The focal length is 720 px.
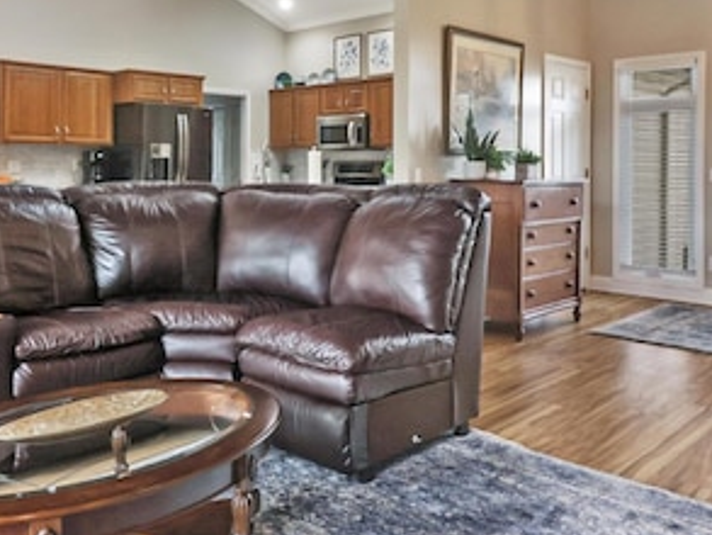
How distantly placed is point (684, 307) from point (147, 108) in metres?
4.87

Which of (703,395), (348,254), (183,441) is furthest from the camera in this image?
(703,395)

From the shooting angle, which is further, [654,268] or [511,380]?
[654,268]

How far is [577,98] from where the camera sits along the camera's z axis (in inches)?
264

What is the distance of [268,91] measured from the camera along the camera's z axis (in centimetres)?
812

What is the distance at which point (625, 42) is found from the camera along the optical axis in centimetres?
668

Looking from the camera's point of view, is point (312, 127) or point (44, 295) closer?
point (44, 295)

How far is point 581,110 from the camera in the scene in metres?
6.78

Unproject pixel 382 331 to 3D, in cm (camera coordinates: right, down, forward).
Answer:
(8, 23, 277)

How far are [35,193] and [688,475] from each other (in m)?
2.97

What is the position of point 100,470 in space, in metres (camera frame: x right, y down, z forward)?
(-0.58, 0.45, 1.61)

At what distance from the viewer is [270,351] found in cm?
280

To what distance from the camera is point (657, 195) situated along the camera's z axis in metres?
6.76

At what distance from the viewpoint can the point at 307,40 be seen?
812 centimetres

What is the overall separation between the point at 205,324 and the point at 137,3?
16.3 feet

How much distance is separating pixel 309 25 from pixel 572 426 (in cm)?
592

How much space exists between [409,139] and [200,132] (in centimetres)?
302

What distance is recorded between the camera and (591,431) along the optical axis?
11.2 ft

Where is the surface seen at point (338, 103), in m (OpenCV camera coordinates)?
(-0.20, -1.75, 7.53)

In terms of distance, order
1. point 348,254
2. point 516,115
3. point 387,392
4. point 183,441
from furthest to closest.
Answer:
1. point 516,115
2. point 348,254
3. point 387,392
4. point 183,441

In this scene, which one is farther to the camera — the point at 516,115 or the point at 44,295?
the point at 516,115

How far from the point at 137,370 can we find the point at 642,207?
5.28 metres

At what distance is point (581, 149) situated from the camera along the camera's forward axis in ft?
22.4
